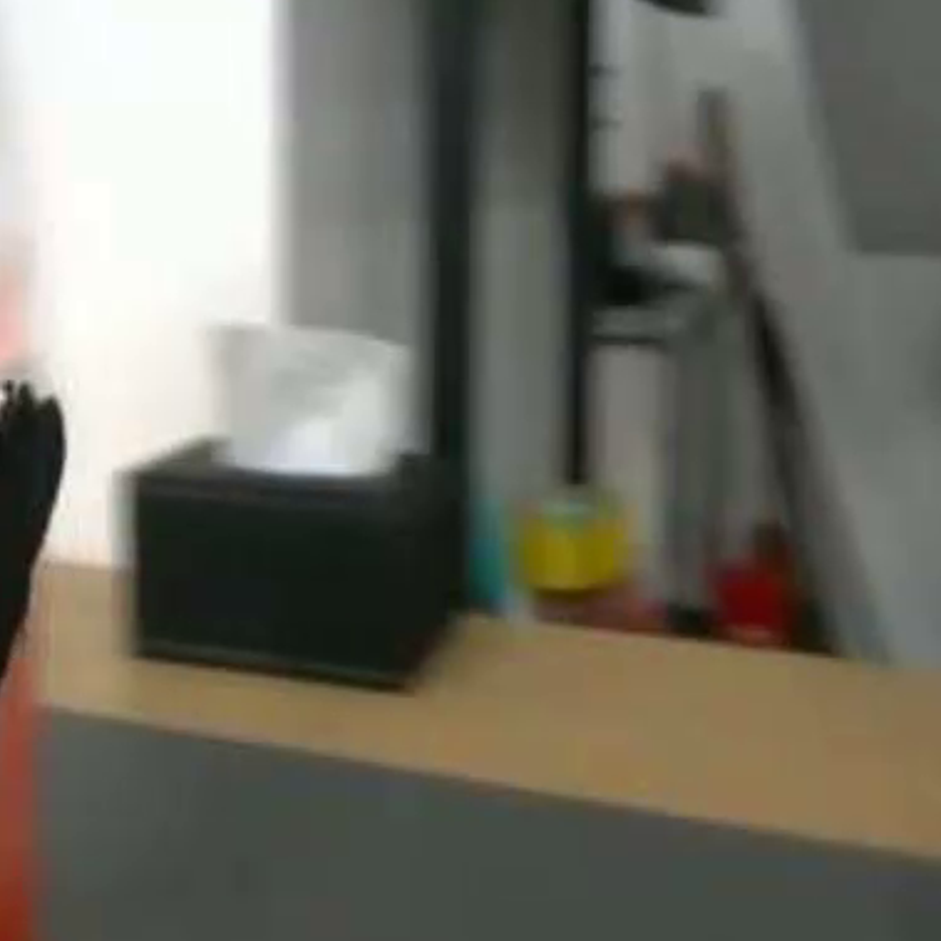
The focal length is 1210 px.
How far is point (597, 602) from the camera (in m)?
1.15
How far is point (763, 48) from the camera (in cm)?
311.6
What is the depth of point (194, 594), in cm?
80.1
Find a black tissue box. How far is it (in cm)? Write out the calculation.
Position in the image: (316, 579)
Edges: (132, 553), (454, 576)
Span in the image = sqrt((454 - 132)^2 + (576 - 553)^2) = 323 px
Real span ≈ 21.9 cm
Depth = focal length * real span / span in the image = 1210 * 21.9 / 323 = 82.0 cm
